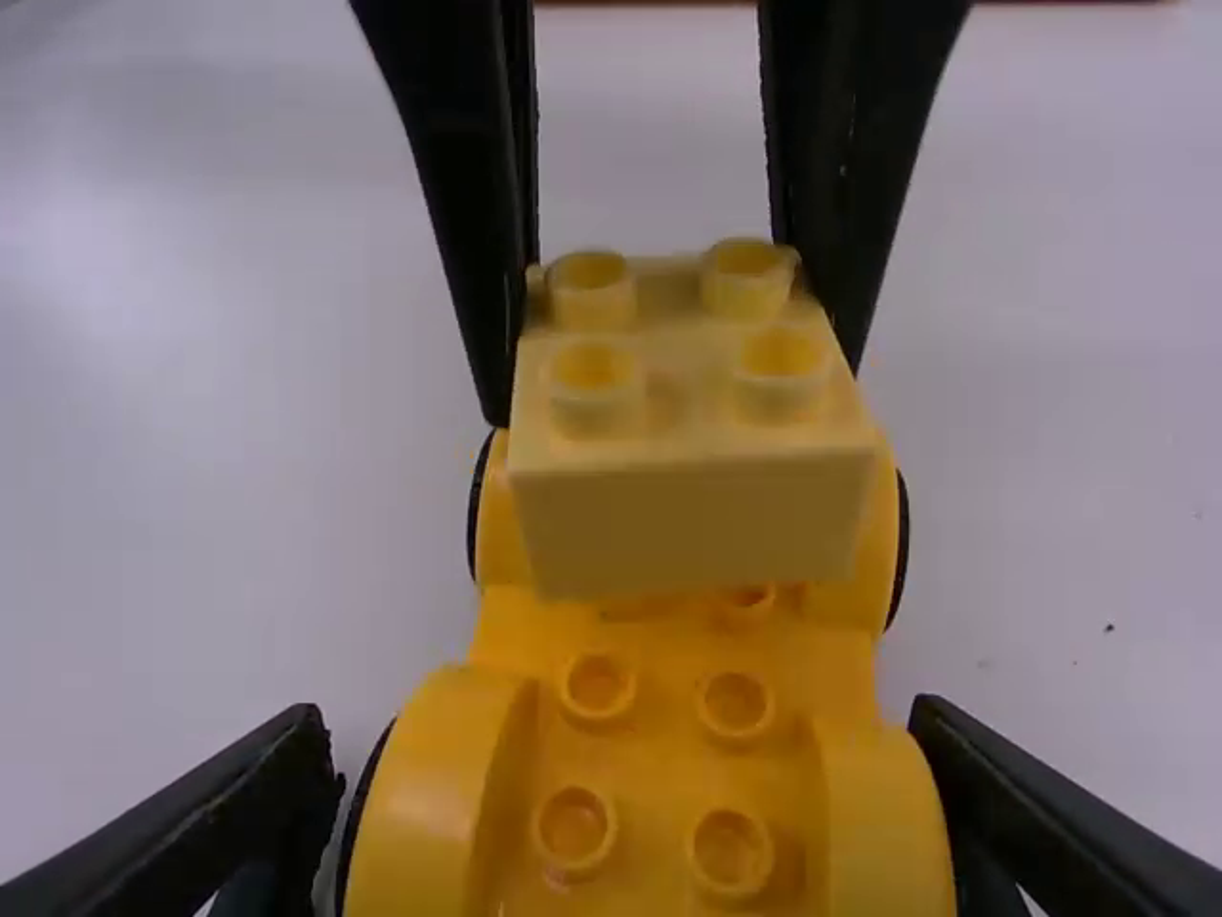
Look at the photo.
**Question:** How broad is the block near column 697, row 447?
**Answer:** 3.2 cm

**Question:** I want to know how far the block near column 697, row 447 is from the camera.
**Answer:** 6.7 cm

